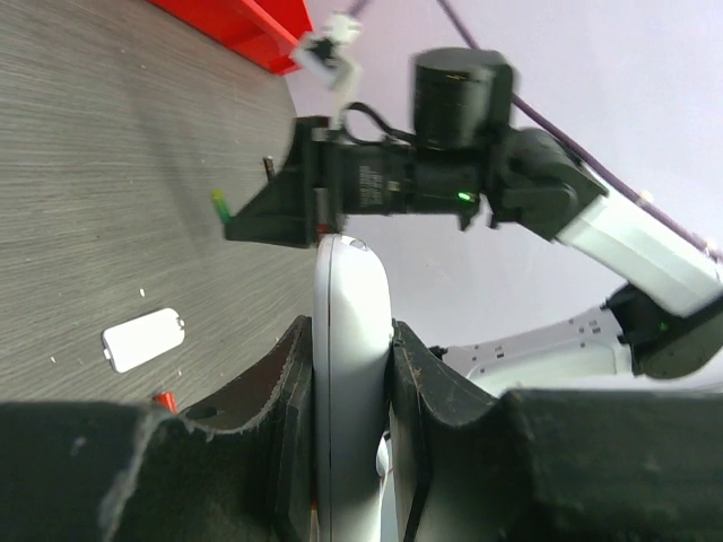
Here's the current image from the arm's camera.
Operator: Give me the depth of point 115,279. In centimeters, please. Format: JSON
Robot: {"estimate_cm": 27.8}
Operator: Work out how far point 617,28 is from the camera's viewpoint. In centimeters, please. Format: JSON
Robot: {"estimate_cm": 68.4}
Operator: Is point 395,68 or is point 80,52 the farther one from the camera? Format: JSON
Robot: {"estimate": "point 395,68"}
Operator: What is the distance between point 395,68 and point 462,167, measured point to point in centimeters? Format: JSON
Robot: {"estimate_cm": 50.5}
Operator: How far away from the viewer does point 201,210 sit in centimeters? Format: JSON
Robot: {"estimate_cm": 39.5}
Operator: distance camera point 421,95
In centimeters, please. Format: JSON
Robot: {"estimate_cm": 30.0}
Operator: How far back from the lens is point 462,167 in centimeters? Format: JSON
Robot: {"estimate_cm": 33.0}
